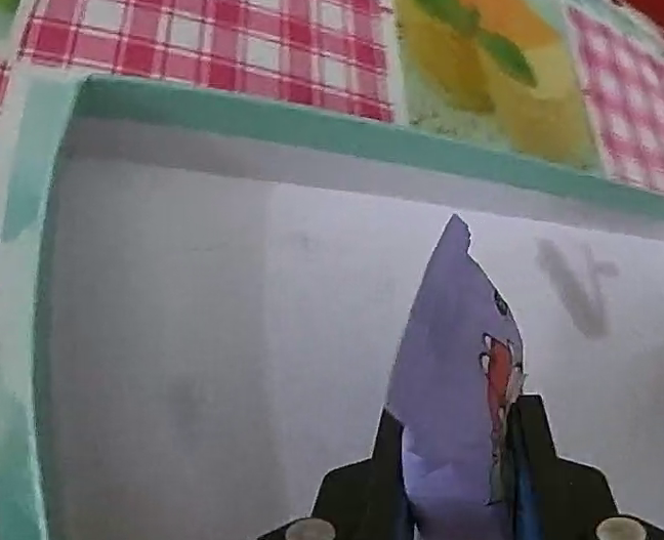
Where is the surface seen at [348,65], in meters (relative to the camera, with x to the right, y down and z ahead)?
(0.004, -0.068, 0.204)

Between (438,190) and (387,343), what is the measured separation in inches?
2.03

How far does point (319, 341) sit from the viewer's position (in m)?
0.159

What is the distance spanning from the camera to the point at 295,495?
0.141 m

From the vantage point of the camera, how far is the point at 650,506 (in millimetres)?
197

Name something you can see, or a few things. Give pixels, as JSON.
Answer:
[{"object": "flat purple packet", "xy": [450, 328]}]

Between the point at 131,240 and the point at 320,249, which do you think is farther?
the point at 320,249

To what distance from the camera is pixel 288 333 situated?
0.512 ft

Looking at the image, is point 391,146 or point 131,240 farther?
point 391,146

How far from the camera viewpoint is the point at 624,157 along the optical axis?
278 millimetres

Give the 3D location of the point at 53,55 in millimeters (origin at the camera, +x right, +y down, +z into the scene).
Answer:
(-77, -55, 151)

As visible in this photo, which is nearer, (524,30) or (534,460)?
(534,460)

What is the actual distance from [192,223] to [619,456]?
0.161 meters

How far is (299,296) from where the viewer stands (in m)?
0.162

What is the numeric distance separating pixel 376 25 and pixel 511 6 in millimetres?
93

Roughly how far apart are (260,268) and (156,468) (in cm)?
5.6

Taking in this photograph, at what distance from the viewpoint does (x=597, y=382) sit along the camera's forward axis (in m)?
0.206

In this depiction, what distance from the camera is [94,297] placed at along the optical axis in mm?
135
